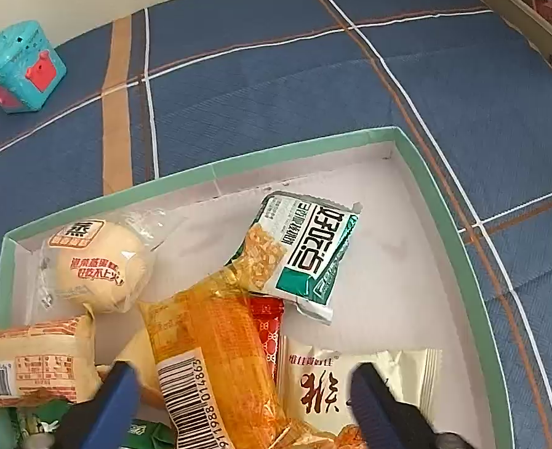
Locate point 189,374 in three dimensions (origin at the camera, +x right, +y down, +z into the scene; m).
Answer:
(-0.035, 0.061, 0.143)

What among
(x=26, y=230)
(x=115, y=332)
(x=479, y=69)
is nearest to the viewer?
(x=115, y=332)

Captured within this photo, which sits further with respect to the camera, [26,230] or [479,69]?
[479,69]

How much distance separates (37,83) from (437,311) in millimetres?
424

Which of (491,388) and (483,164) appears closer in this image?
(491,388)

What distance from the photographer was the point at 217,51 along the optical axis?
32.9 cm

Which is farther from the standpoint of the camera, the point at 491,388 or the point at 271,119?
the point at 271,119

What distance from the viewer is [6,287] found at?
0.715 ft

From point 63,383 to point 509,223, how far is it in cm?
28.4

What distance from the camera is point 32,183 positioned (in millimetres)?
287

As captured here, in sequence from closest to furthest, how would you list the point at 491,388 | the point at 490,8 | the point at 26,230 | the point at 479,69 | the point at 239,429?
1. the point at 239,429
2. the point at 491,388
3. the point at 26,230
4. the point at 479,69
5. the point at 490,8

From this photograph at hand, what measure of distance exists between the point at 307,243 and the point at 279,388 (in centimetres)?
7.6

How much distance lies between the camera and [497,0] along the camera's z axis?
1.228ft

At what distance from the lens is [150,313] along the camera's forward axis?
17.4 cm

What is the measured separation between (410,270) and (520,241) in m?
0.09

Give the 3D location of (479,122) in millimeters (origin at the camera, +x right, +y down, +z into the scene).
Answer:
(162, -83, 261)

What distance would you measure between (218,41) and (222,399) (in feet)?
1.06

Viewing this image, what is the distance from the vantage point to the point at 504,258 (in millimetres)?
210

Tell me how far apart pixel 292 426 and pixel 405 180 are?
0.543 ft

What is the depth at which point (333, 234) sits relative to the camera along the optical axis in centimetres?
19.9

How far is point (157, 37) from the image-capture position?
14.25 inches

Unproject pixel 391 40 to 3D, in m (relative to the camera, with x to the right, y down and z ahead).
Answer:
(0.111, -0.174, 0.314)

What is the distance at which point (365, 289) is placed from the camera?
21.1 centimetres
